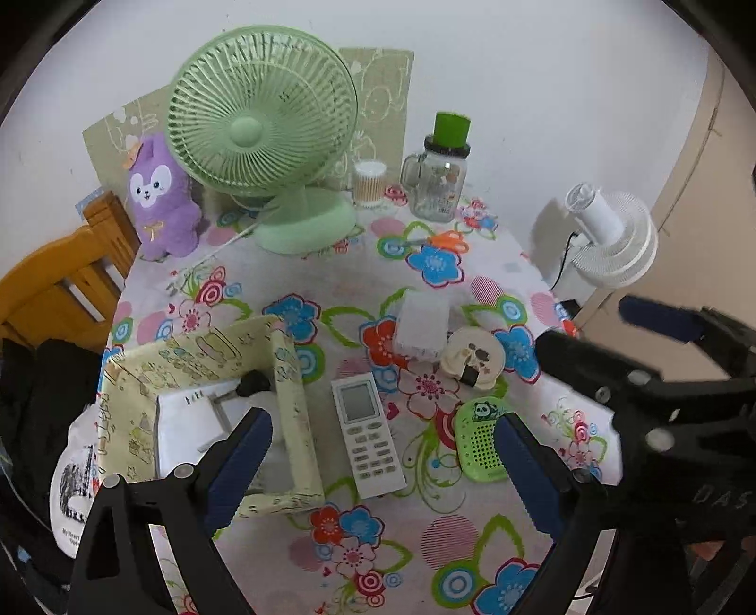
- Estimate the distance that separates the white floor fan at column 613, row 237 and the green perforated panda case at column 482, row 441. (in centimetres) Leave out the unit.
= 63.8
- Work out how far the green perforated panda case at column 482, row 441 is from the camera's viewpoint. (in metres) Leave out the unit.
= 0.271
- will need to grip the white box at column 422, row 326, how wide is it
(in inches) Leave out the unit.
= 2.3
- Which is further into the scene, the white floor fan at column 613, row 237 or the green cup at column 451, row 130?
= white floor fan
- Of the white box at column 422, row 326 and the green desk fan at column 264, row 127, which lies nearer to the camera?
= green desk fan
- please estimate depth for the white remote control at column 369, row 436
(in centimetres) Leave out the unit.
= 25.8
